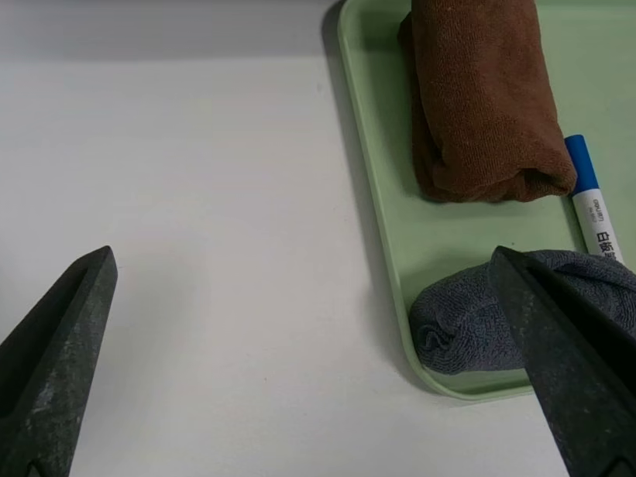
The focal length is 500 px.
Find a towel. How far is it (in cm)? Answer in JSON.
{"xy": [490, 155], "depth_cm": 26.1}
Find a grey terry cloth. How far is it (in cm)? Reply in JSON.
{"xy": [463, 341], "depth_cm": 23.1}
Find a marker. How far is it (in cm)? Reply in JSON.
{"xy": [587, 195], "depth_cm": 30.8}
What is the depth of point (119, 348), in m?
0.256
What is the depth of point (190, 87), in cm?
30.2
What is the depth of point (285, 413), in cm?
26.0
